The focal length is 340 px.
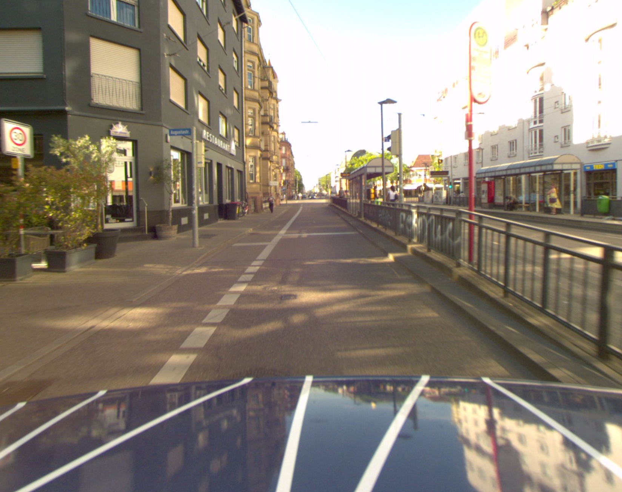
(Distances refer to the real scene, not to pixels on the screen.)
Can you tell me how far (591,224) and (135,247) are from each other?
16.4m

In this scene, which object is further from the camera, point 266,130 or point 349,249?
point 266,130

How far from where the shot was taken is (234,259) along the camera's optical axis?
31.3 feet

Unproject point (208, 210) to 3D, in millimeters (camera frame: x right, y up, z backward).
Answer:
(-5239, 1819, -17330)

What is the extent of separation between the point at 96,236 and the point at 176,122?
6.39 metres

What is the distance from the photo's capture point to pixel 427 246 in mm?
7181

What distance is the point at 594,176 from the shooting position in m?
27.7

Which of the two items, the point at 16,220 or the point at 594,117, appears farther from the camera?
the point at 594,117

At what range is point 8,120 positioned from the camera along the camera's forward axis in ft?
31.2

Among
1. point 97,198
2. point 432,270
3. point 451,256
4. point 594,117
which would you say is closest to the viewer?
point 451,256

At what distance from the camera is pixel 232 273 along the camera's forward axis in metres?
7.80

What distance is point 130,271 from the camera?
26.3ft

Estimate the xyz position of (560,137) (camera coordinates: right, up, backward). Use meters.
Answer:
(20.08, 8.72, -26.97)

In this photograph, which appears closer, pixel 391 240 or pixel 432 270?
pixel 432 270

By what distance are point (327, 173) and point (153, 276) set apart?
4467 cm

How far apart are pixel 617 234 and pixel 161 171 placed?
619 inches

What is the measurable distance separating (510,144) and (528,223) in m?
21.4

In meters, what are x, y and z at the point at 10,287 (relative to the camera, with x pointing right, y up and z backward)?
(-5.46, -0.73, -6.35)

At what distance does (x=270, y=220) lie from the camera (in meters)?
22.3

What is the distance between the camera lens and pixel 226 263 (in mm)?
8961

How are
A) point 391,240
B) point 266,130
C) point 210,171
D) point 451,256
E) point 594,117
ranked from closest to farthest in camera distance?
point 451,256
point 391,240
point 210,171
point 594,117
point 266,130

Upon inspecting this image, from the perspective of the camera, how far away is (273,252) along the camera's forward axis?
1032cm

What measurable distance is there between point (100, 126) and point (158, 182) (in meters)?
2.39
